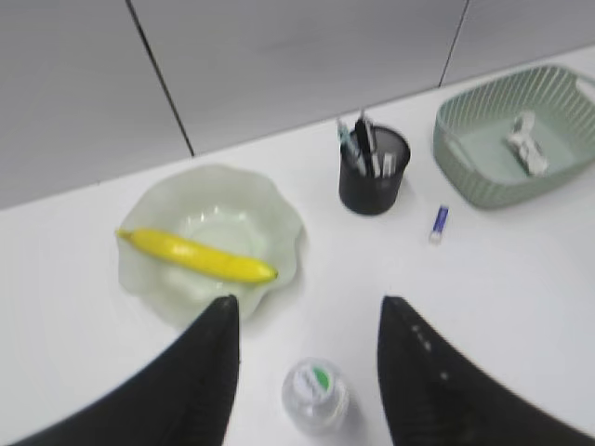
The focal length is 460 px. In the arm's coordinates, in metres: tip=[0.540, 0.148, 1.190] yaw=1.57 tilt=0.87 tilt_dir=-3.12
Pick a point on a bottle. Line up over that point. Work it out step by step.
Bottle: pixel (314, 387)
Where the gripper would land: (309, 417)
Gap right in the picture ≈ 0.004 m
Gap up in the picture ≈ 0.016 m
Picture right, in the arm's axes = (cos(yaw), sin(yaw)) = (cos(1.57), sin(1.57)) = (0.001, 1.000)
Picture up, in the arm's axes = (-sin(yaw), cos(yaw)) = (-1.000, 0.001)
Move = gap right × picture right + gap up × picture up = 0.004 × (0.001, 1.000) + 0.016 × (-1.000, 0.001) = (-0.016, 0.004) m
New position = tip + move = (0.540, 0.148) + (-0.016, 0.004) = (0.524, 0.152) m
Length of the move = √((-0.016)² + 0.004²) = 0.016 m
Lined up to begin with (within 0.02 m)? 0.016 < 0.02, so yes
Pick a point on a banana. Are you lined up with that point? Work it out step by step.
Banana: pixel (199, 257)
Where the gripper would land: (309, 417)
Gap right in the picture ≈ -0.130 m
Gap up in the picture ≈ 0.177 m
Picture right, in the arm's axes = (cos(yaw), sin(yaw)) = (cos(1.57), sin(1.57)) = (0.001, 1.000)
Picture up, in the arm's axes = (-sin(yaw), cos(yaw)) = (-1.000, 0.001)
Move = gap right × picture right + gap up × picture up = -0.130 × (0.001, 1.000) + 0.177 × (-1.000, 0.001) = (-0.177, -0.130) m
New position = tip + move = (0.540, 0.148) + (-0.177, -0.130) = (0.363, 0.018) m
Length of the move = √((-0.177)² + (-0.130)²) = 0.220 m
Lined up (within 0.02 m)? 0.220 ≥ 0.02, so no
